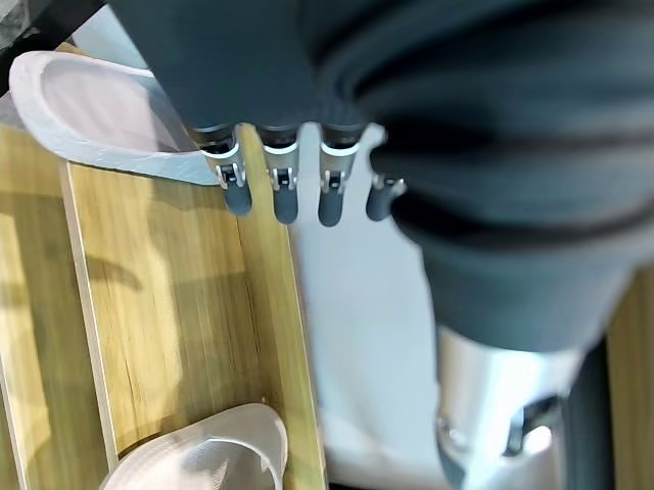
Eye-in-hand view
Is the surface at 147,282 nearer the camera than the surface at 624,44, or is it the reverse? The surface at 624,44 is closer to the camera.
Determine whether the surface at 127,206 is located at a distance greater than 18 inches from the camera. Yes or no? No.
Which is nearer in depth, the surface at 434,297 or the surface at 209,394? Going with the surface at 434,297.
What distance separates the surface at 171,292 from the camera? Roughly 12.4 inches.
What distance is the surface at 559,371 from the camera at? Estimated at 2.4 inches.
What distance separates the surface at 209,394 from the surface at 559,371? 14.1 inches or so.
